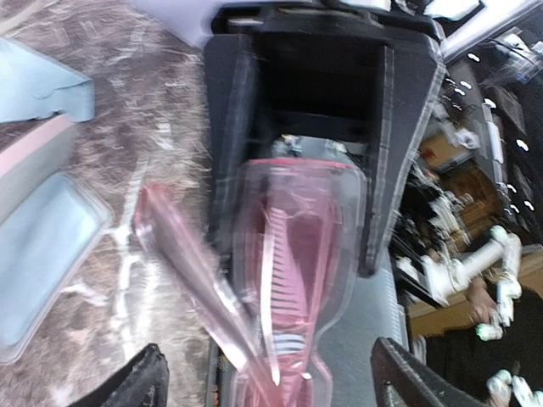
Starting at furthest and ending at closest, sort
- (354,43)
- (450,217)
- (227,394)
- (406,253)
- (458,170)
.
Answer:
1. (458,170)
2. (450,217)
3. (406,253)
4. (227,394)
5. (354,43)

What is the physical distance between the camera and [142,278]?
0.249m

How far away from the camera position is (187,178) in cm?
34.5

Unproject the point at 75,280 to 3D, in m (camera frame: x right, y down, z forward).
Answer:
(-0.156, 0.063, 0.201)

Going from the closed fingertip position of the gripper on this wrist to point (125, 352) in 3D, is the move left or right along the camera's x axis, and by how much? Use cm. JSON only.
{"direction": "left", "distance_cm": 11.8}

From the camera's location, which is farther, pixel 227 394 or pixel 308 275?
pixel 227 394

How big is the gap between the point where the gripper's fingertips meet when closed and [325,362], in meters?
0.335

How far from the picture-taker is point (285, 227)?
9.3 cm

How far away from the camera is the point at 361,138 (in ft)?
0.451

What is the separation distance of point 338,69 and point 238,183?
0.061 meters

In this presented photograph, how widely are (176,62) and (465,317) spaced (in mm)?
1074

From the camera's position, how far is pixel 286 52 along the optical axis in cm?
10.3

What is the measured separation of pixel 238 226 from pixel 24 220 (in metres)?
0.209

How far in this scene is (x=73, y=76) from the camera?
0.883ft

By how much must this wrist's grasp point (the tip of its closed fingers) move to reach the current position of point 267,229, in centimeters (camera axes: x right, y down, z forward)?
(-0.1, -4.6, 0.0)

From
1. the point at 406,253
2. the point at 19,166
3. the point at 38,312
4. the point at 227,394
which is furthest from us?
the point at 406,253

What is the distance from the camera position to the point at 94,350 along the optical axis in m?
0.186

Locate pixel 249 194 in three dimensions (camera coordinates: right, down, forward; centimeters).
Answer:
(-0.5, -0.3, 9.7)

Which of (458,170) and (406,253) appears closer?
(406,253)

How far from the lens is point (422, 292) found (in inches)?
29.49

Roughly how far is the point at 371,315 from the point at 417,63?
0.533m

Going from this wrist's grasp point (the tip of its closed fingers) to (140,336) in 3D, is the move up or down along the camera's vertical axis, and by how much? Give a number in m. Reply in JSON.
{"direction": "down", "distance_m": 0.061}

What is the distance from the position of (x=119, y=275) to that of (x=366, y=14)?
26.0cm

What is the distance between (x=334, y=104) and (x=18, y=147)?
0.186m

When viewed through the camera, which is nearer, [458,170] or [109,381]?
[109,381]

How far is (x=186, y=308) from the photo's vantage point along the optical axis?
266mm

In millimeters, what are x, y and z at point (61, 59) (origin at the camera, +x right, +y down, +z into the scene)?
(-250, -179, 268)
